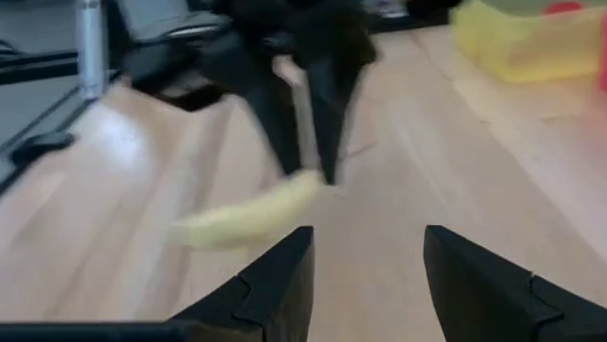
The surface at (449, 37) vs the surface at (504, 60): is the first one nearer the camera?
Nope
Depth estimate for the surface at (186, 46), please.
The surface at (186, 46) sits about 0.223 m away.
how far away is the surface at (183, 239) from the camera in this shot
About 0.272 m from the camera.
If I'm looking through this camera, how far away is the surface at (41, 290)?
That's 0.252 m.
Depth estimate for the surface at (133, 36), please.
About 0.601 m from the camera.
